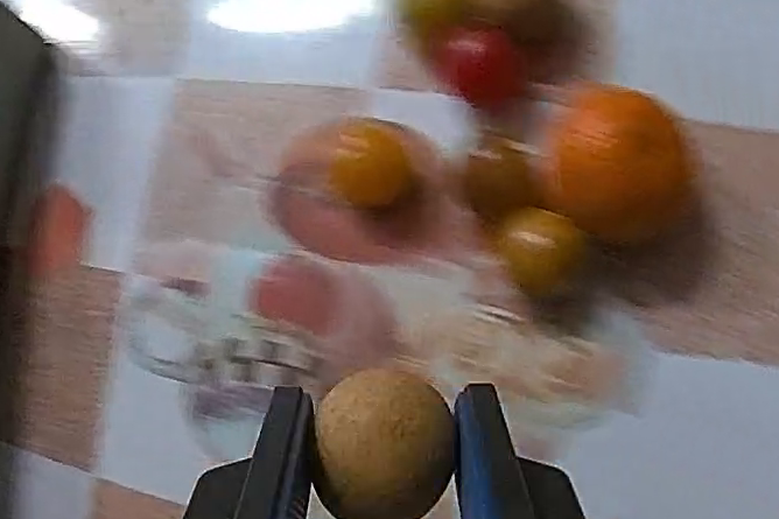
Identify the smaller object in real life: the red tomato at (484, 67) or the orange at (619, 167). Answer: The red tomato.
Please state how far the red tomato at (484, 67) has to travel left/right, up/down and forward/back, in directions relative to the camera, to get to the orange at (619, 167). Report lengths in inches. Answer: Right 1.1 in, down 1.1 in, back 1.1 in.
